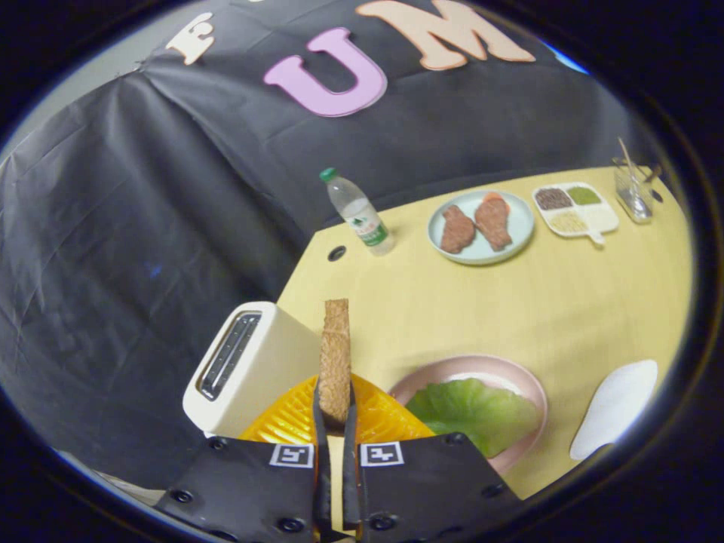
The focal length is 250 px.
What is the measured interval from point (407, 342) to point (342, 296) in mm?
190

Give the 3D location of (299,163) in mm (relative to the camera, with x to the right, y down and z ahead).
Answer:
(-174, -362, 636)

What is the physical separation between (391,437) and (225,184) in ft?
2.707

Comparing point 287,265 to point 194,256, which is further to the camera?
point 287,265

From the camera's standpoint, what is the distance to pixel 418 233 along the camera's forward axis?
0.515 meters

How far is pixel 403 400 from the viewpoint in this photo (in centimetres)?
24.4

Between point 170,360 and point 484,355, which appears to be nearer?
point 484,355

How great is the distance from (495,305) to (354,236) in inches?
16.65

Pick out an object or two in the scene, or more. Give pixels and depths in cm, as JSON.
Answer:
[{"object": "toaster", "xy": [249, 363], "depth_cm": 23.1}, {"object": "greens", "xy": [473, 411], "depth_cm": 19.7}, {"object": "bread slice", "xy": [335, 354], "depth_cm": 11.6}]

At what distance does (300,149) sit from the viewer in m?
0.598

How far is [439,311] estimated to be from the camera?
1.142 feet

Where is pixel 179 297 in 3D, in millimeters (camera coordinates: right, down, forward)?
(-524, 82, 568)

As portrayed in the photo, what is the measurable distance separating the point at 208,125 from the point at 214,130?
0.035 m

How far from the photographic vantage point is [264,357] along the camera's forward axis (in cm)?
24.8

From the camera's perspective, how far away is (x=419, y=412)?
0.225m

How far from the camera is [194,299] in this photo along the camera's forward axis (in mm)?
604

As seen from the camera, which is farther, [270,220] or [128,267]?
[270,220]

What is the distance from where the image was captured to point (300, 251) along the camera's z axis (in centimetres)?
87.8
